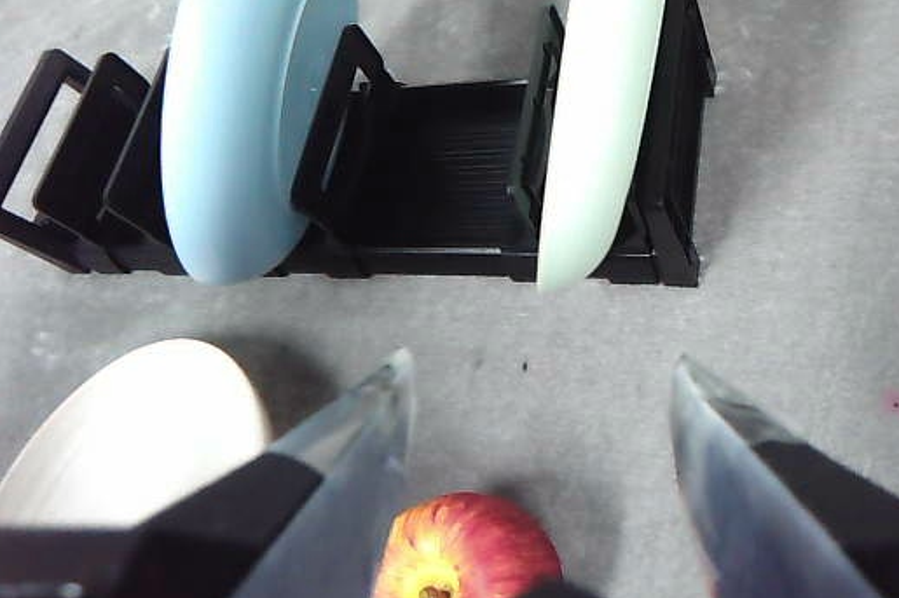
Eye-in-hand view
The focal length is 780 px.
Would cropping away the right half of the photo leave the part of the sage green plate at (x=606, y=40) in it?
[A] yes [B] no
B
After spinning the image a full circle, would the sage green plate at (x=606, y=40) lie left or right of centre?
[A] right [B] left
A
From which side should air be blown at the light blue plate at (x=259, y=74) to move it toward the photo's middle, right or left?
[A] right [B] left
B
